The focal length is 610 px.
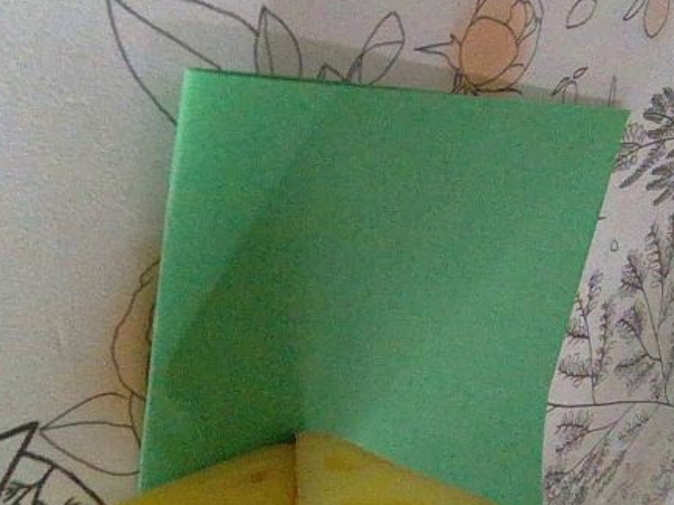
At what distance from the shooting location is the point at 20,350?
6.0cm

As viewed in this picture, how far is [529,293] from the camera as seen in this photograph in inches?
4.74

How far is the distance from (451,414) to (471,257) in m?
0.032

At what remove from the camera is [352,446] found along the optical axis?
86mm

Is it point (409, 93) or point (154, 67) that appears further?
point (409, 93)

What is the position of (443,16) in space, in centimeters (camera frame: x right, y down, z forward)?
(1.4, -3.2, 8.3)

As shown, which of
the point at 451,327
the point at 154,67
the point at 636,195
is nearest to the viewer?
the point at 154,67

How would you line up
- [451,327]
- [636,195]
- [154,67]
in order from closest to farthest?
[154,67], [451,327], [636,195]

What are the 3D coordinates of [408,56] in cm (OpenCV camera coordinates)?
(0.9, -2.6, 8.1)

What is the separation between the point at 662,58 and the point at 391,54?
0.076 m

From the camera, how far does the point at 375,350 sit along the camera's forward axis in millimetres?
96

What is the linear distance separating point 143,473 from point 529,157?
3.08 inches

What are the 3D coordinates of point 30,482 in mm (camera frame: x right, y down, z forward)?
(-35, 26, 65)

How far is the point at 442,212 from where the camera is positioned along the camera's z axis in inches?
3.75

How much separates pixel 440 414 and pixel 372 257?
4.1cm

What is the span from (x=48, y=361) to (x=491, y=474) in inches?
4.14

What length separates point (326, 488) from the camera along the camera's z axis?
0.241 feet

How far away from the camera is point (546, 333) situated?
5.14 inches

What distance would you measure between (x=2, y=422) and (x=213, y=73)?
4.3cm

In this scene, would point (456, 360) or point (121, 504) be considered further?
point (456, 360)

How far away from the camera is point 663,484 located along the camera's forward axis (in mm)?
230

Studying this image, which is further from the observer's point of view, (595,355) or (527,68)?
(595,355)

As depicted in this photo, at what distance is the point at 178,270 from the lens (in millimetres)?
69
